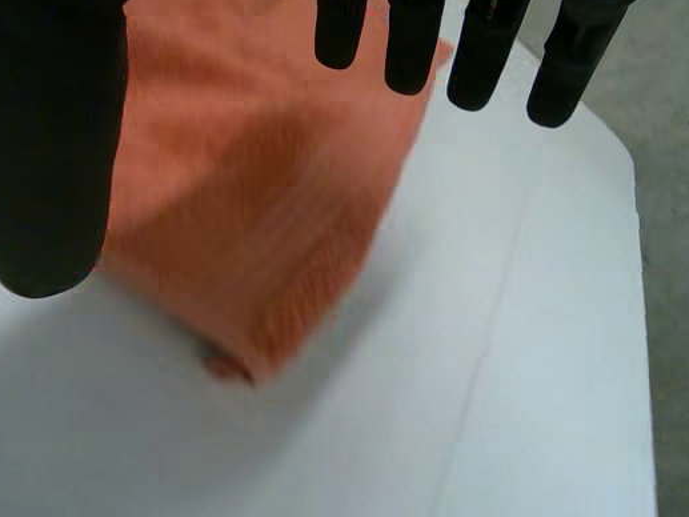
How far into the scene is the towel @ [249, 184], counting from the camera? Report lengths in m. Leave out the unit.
0.241

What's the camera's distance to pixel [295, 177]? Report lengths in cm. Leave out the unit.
26.1

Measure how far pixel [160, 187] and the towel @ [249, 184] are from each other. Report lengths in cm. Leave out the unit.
4.3

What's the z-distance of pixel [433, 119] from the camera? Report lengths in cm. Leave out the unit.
38.2

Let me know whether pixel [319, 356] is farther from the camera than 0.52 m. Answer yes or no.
No.

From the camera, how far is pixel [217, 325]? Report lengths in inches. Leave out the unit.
7.5

